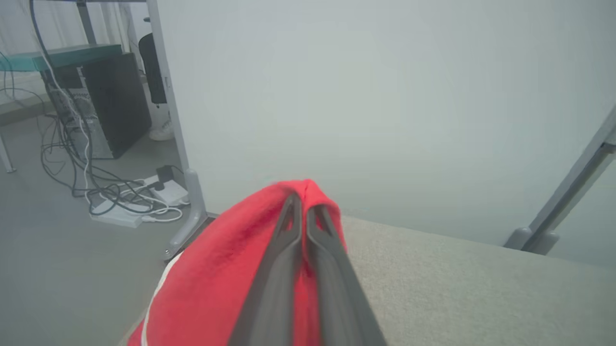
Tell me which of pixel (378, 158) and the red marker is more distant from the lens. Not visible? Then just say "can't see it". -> can't see it
Where in the image can you see the dark computer case? Not visible? Then just say "can't see it". -> (106, 105)
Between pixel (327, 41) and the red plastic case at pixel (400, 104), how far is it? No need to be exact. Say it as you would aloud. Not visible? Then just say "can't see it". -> can't see it
